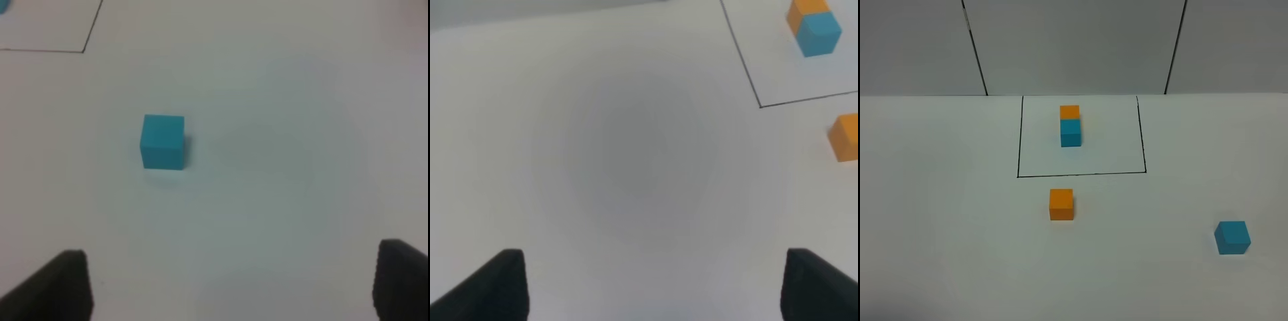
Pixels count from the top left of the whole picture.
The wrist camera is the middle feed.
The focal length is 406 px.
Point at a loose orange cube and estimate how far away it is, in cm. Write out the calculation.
Location: (846, 137)
Endpoints: (842, 115), (842, 161)
Span in the image = 161 - 115 = 46 px
Real span ≈ 5.1 cm
Depth = focal length × real span / span in the image = 406 × 5.1 / 46 = 45.0 cm
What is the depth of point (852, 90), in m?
0.52
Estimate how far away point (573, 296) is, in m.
0.40
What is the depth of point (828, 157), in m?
0.47
